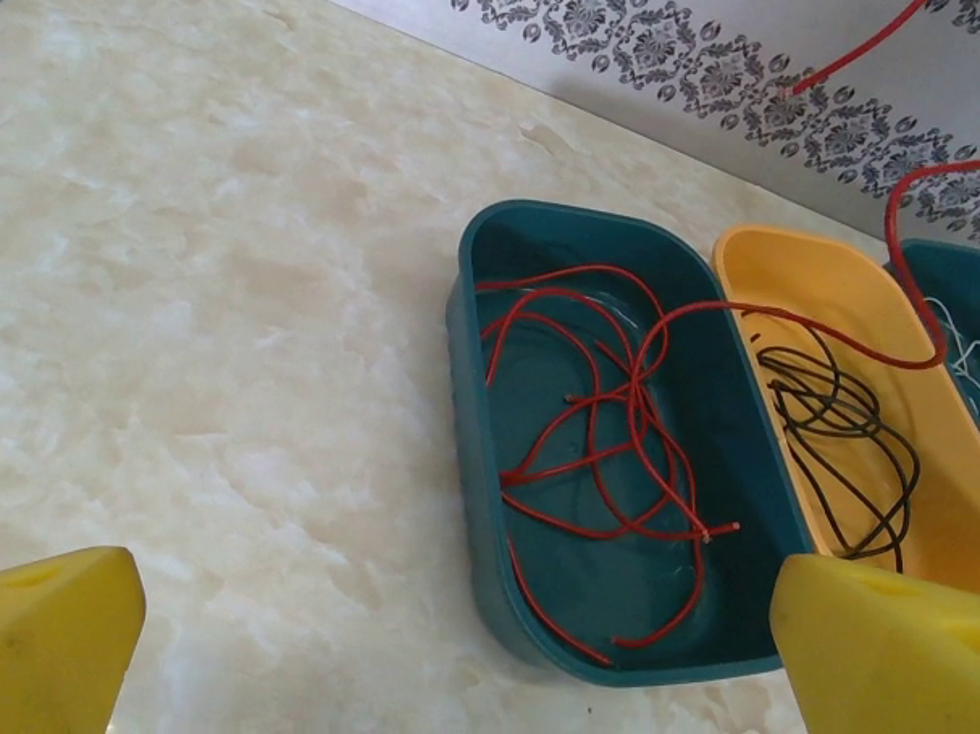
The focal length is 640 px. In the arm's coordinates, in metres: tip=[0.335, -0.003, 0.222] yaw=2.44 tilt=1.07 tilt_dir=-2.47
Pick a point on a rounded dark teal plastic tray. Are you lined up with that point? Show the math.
Rounded dark teal plastic tray: pixel (622, 588)
Where the gripper would land if lowered straight down: (279, 695)
Error right in the picture ≈ 0.164 m
Error up in the picture ≈ 0.055 m
Picture right, in the arm's axes = (cos(yaw), sin(yaw)) = (cos(2.44), sin(2.44)) = (-0.764, 0.645)
Picture up, in the arm's axes = (-sin(yaw), cos(yaw)) = (-0.645, -0.764)
Move = error right · picture right + error up · picture up = 0.164 · (-0.764, 0.645) + 0.055 · (-0.645, -0.764) = (-0.161, 0.064) m
Target = tip + move = (0.335, -0.003) + (-0.161, 0.064) = (0.174, 0.061) m
Length of the move = √((-0.161)² + 0.064²) = 0.173 m
Lined up (within 0.02 m)? 0.173 ≥ 0.02, so no
